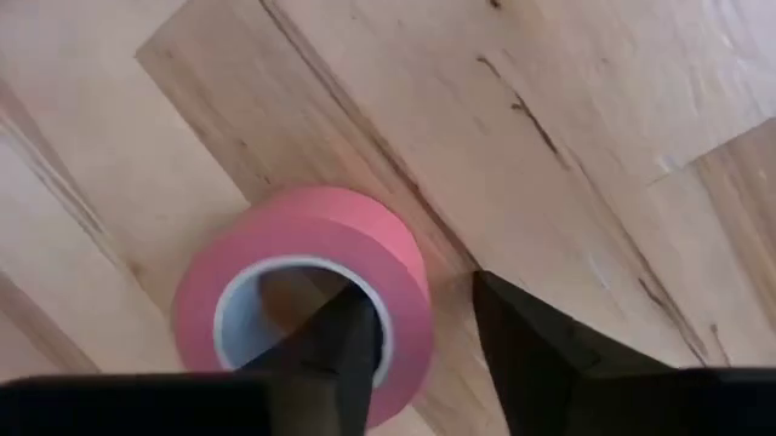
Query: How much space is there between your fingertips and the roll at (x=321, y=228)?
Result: 41 millimeters
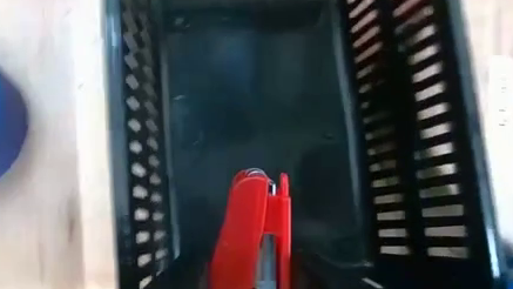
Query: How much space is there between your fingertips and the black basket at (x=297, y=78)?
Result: 90 millimeters
